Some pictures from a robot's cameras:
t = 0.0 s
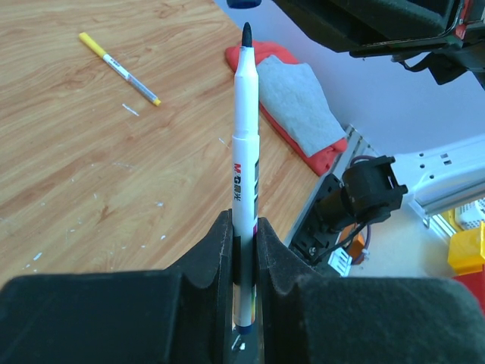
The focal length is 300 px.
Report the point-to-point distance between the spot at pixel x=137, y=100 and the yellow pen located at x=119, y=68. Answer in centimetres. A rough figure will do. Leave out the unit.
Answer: 5
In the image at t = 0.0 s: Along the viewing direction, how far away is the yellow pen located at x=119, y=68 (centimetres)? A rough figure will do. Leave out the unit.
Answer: 42
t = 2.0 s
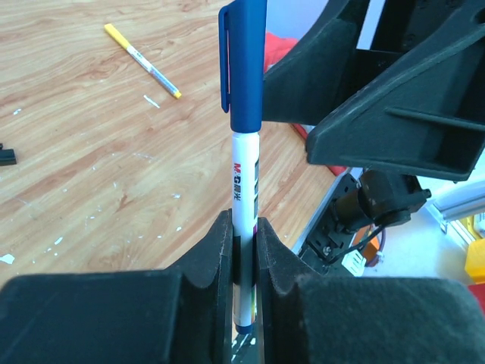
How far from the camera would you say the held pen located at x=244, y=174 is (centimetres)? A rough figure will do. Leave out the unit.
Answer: 11
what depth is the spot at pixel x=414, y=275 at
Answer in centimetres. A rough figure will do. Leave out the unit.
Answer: 57
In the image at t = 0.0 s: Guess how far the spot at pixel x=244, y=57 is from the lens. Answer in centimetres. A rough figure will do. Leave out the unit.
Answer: 9
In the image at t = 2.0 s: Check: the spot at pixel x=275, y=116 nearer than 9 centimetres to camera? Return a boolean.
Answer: false
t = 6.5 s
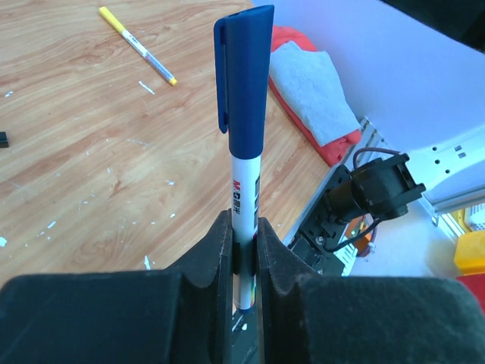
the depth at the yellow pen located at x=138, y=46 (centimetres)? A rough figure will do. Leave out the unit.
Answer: 42
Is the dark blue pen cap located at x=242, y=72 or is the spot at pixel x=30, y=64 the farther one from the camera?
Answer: spot at pixel x=30, y=64
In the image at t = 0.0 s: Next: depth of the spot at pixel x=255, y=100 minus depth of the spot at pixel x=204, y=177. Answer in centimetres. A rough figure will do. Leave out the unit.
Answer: -33
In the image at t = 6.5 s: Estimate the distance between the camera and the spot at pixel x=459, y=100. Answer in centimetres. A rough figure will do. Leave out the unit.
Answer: 60
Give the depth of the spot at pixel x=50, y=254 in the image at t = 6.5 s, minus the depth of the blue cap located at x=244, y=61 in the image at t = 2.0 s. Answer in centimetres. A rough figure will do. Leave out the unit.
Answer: 19
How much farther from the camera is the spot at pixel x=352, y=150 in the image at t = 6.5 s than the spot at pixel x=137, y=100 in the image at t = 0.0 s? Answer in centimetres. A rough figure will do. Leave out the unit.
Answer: 21
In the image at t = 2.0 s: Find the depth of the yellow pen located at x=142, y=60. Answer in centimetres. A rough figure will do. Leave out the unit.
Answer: 43
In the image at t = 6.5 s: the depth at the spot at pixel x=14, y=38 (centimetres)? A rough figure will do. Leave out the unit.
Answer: 34
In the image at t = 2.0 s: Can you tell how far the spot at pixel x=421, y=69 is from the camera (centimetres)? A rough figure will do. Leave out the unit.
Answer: 11
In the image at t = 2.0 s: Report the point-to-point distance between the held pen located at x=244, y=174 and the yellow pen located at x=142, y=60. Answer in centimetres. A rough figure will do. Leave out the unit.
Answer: 40
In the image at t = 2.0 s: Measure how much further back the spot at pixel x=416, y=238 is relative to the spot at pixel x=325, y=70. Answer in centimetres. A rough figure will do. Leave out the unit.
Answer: 46
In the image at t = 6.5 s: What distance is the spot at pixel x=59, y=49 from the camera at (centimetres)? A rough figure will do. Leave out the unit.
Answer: 36
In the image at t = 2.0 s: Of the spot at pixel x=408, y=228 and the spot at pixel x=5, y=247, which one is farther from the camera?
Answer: spot at pixel x=408, y=228
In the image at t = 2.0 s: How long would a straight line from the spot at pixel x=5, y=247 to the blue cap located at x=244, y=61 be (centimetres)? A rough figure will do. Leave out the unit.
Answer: 30
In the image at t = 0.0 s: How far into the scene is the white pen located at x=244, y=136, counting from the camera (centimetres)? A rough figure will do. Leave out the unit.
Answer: 10
